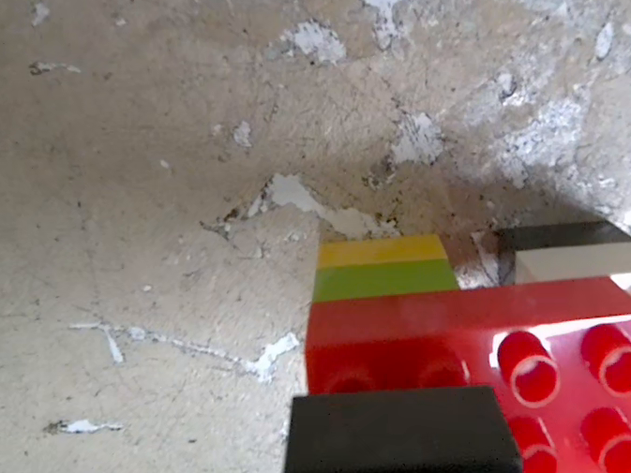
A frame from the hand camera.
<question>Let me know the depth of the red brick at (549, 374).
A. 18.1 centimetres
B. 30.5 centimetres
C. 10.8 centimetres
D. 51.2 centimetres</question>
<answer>C</answer>
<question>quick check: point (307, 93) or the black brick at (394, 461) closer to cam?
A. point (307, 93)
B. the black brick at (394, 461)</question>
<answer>B</answer>
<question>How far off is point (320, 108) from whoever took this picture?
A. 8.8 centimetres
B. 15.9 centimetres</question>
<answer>B</answer>
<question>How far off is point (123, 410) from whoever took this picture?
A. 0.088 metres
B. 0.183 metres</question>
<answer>B</answer>
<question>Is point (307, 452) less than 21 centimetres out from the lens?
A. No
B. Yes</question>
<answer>B</answer>
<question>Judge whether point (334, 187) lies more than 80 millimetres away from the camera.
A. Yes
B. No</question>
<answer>A</answer>
